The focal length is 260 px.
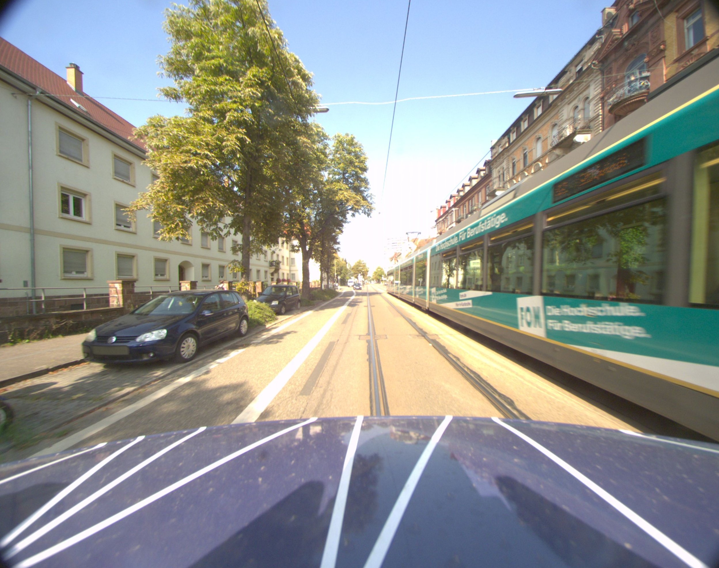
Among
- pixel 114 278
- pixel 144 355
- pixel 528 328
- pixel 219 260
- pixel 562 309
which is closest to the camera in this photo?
pixel 562 309

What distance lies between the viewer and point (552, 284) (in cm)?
719

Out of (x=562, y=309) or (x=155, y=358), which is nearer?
(x=562, y=309)

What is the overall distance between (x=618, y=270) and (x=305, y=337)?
7617 mm

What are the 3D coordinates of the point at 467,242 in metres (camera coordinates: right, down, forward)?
(2.78, -1.05, 6.73)

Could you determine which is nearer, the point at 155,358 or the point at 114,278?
the point at 155,358

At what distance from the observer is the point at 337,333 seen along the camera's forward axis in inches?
339

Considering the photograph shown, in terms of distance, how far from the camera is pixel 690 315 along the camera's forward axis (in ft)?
6.92

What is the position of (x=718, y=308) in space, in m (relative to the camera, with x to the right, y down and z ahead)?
(2.71, 0.19, 1.96)

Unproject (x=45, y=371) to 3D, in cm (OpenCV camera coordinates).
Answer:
(-611, 171, 512)

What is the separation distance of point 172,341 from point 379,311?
10174 mm

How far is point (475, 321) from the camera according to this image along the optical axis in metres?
6.14

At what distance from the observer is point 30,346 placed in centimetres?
682

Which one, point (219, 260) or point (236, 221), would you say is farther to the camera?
point (219, 260)

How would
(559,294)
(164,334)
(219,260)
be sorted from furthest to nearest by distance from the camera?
(219,260), (164,334), (559,294)

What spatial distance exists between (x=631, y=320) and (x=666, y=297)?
1.34 ft

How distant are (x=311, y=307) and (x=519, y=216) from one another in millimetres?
15096

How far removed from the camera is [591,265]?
9.76ft

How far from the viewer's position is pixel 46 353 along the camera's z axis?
6326mm

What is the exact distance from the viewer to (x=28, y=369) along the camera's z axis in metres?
5.26

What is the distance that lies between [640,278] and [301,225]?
19.7m

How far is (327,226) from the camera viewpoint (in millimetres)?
21700

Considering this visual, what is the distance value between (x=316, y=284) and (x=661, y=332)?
4626 centimetres
